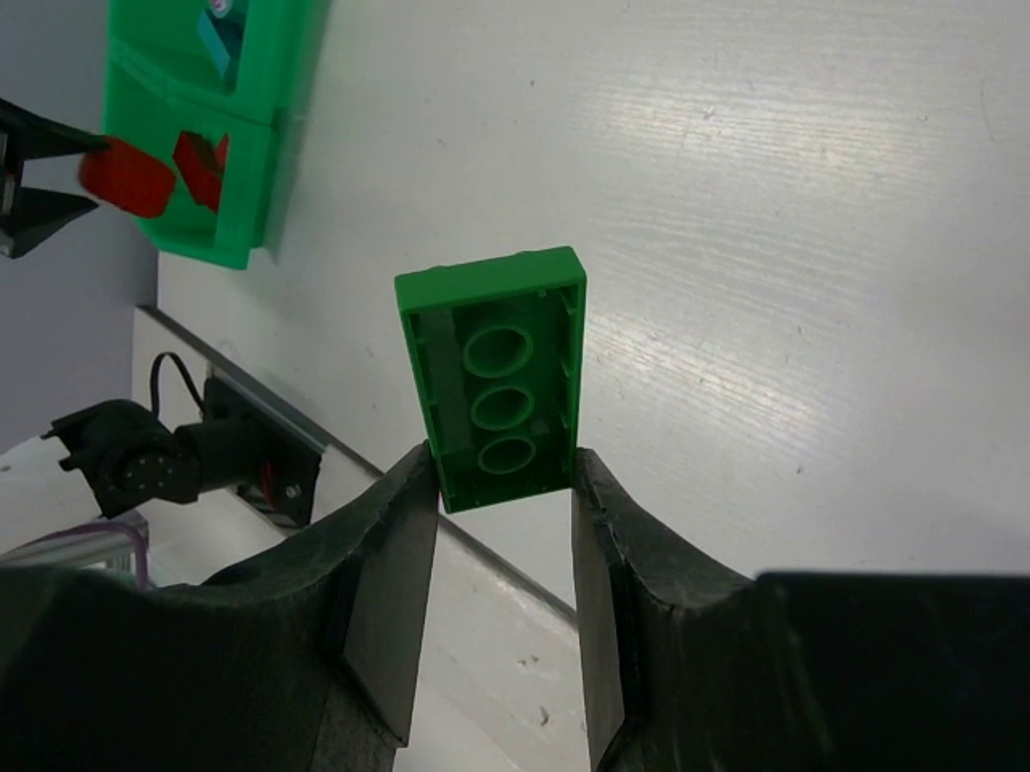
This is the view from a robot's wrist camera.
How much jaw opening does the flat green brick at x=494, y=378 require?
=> That'd be about 3.1 centimeters.
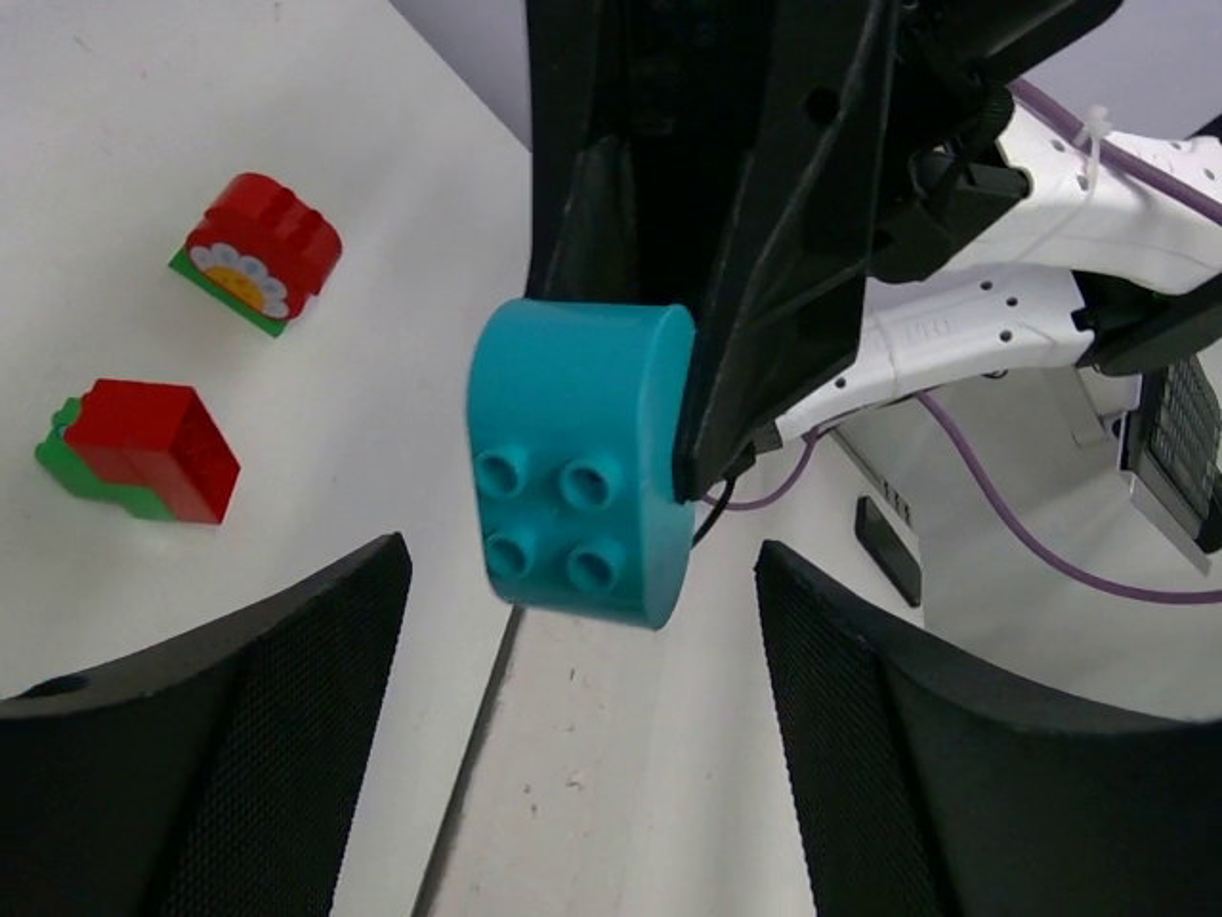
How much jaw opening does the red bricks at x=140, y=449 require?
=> That'd be about 4.6 centimeters.
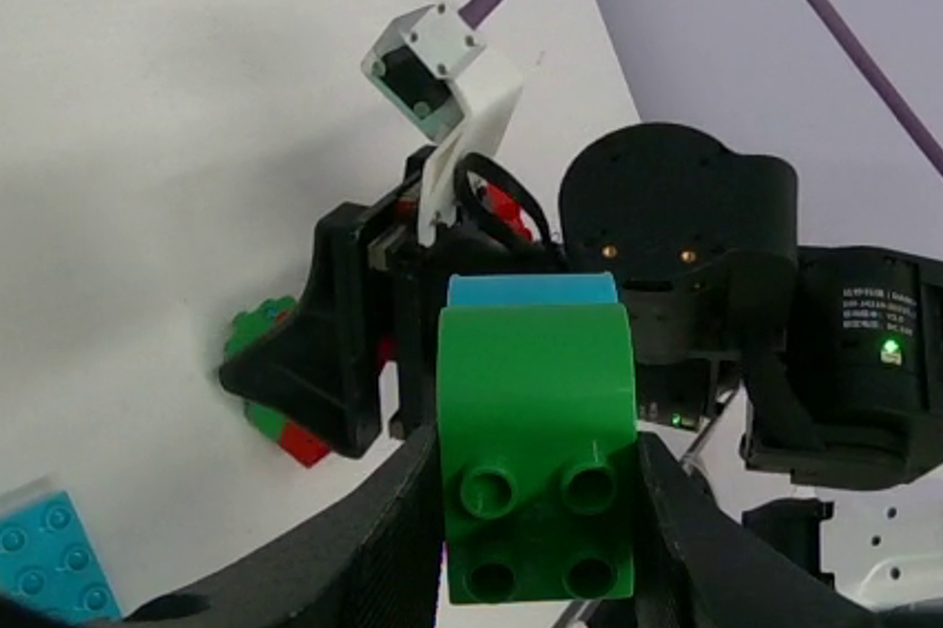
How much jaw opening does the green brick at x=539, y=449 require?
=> That'd be about 3.0 centimeters.
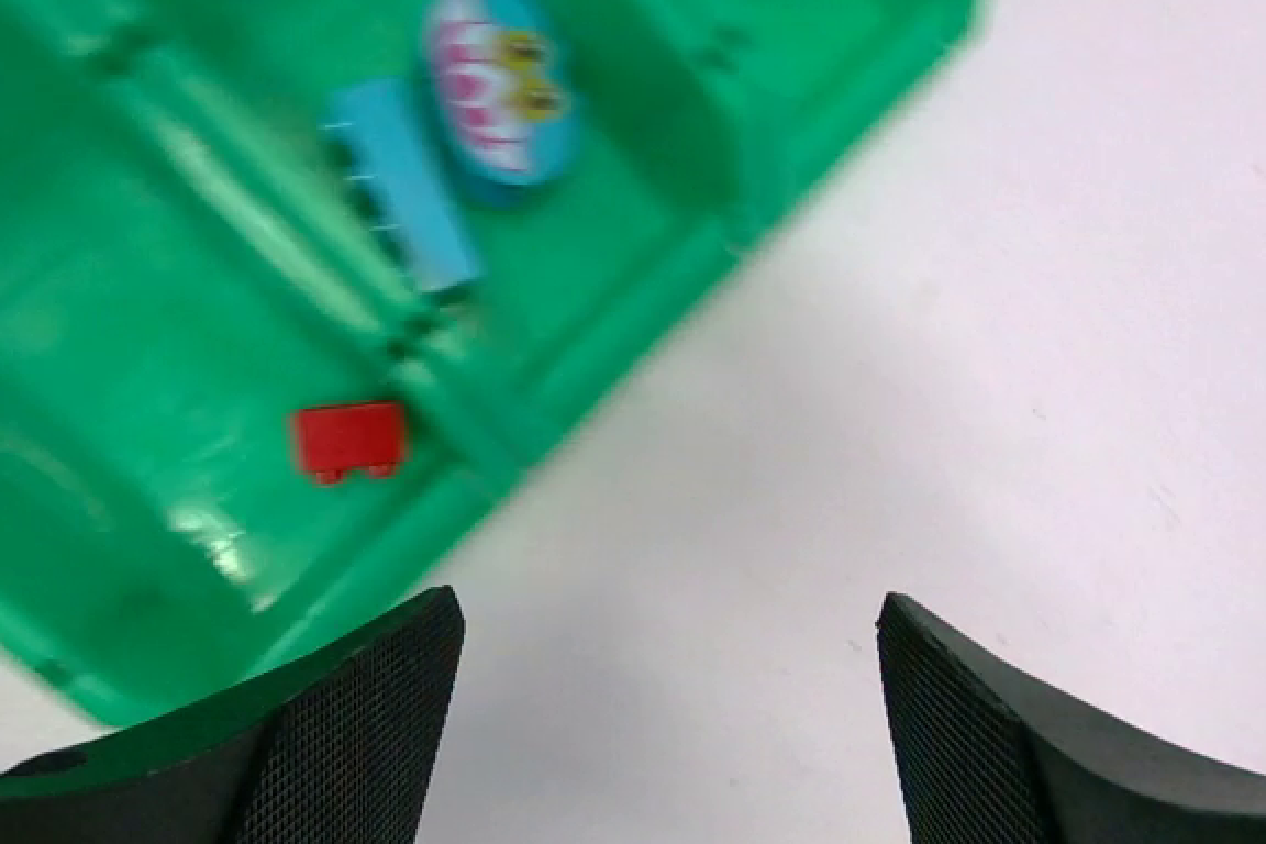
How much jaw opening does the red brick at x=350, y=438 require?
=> That'd be about 2.0 centimeters.
